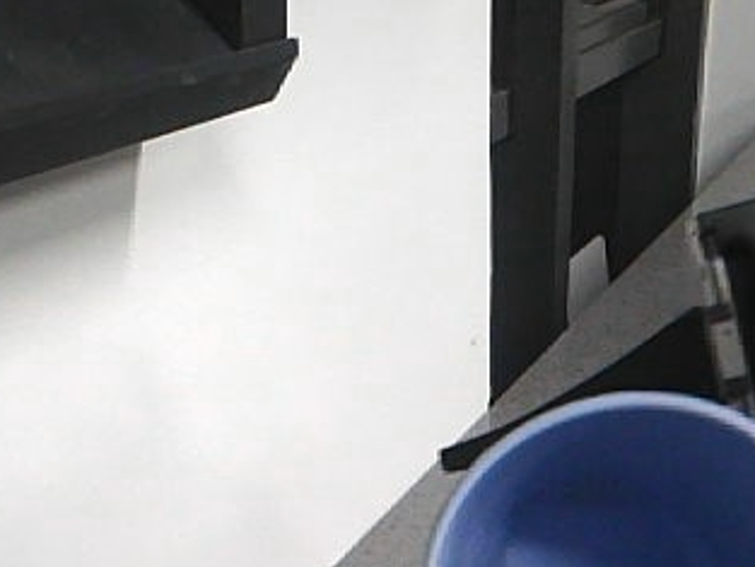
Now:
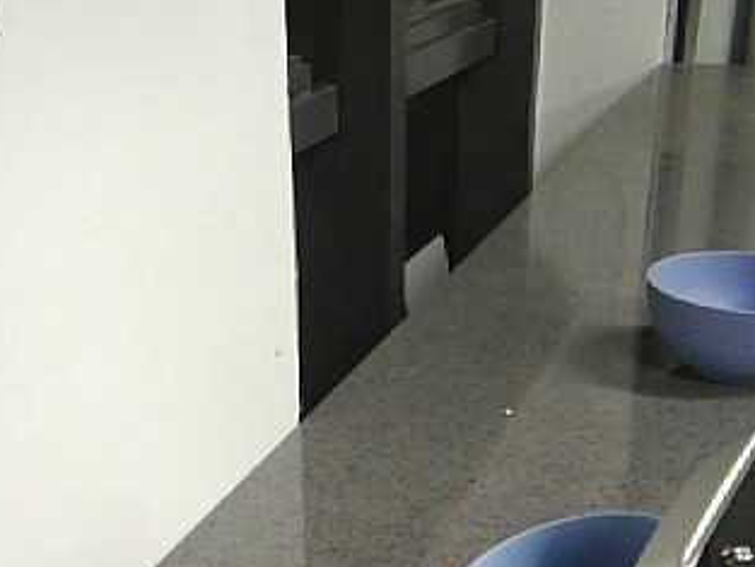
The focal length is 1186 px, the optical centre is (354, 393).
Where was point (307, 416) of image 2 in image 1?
[496, 401]
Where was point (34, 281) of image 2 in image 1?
[289, 272]
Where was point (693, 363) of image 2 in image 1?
out of view
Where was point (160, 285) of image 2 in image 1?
[382, 278]
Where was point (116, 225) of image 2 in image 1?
[351, 224]
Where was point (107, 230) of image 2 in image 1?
[344, 229]
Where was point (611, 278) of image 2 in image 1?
out of view
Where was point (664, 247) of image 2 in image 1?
out of view
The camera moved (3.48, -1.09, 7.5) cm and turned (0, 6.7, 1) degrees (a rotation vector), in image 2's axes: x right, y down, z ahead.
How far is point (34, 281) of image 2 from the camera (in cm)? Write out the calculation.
In image 1: (289, 272)
Lens distortion: small
Corrected for the turn = (289, 272) rotated by (0, -6.7, -1) degrees = (146, 273)
Parallax in x = 146 − 34 = 112 px
Pixels from centre = 146 − 354 = -208 px
Depth = (focal length × move right − pixels from centre × move ahead) ÷ parallax = (1186 × 3.48 − (-208) × 7.5) ÷ 112 = (4127.28 − (-1560)) ÷ 112 = 5687.28 ÷ 112 = 50.8 cm
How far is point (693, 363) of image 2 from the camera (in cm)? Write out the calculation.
In image 1: out of view, so can't triangulate
Estimated depth ≈ 87.4 cm
